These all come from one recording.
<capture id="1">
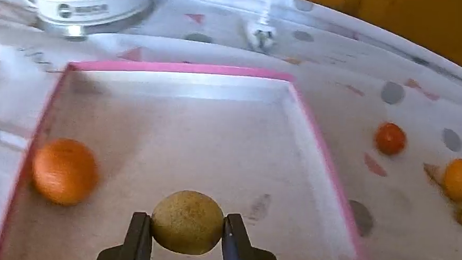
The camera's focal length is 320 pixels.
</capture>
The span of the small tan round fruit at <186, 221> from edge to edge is 0.026m.
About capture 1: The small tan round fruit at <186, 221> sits 0.110m from the camera.
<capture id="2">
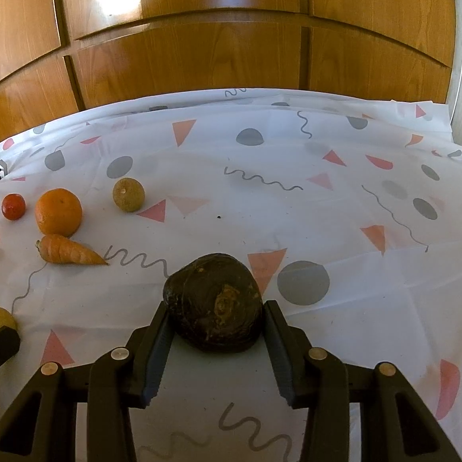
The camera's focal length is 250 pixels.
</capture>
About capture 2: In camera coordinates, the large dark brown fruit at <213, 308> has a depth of 0.102m.
